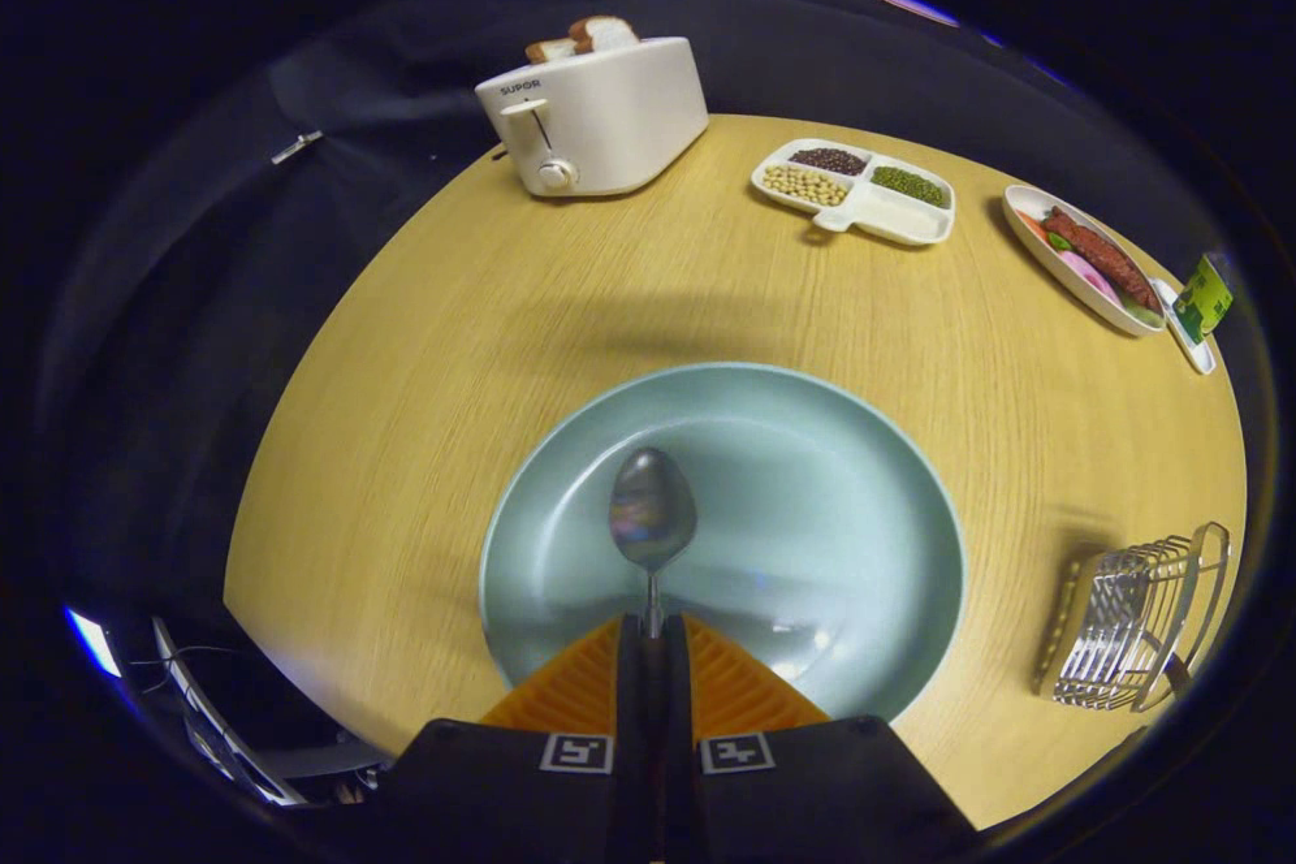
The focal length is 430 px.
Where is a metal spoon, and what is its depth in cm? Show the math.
Location: (651, 508)
Edge pixels: (621, 552), (695, 526)
Apparent size = √((695 - 621)² + (552 - 526)²) = 78 px
True size ≈ 3.3 cm
Depth = focal length × true size / apparent size = 430 × 3.3 / 78 = 18.2 cm
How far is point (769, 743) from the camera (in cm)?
6.2
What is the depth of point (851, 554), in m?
0.169
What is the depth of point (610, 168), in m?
0.263
